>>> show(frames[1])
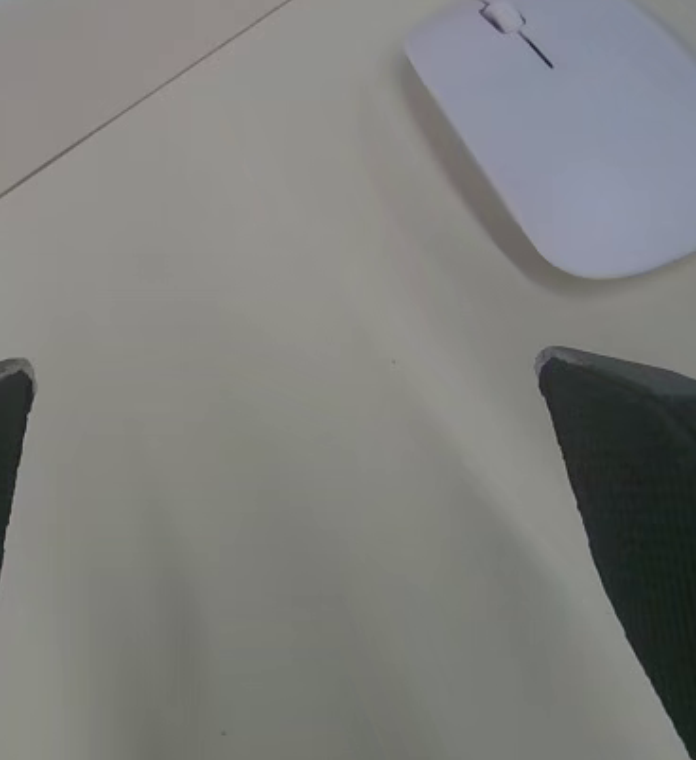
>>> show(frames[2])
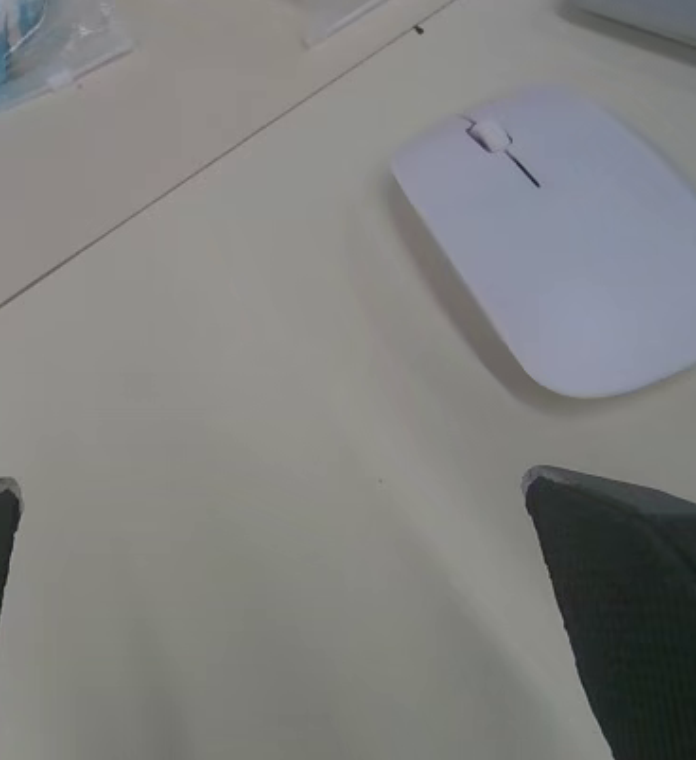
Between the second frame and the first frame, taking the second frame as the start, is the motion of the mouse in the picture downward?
no
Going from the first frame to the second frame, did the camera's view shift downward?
no
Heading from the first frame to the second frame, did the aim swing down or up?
up
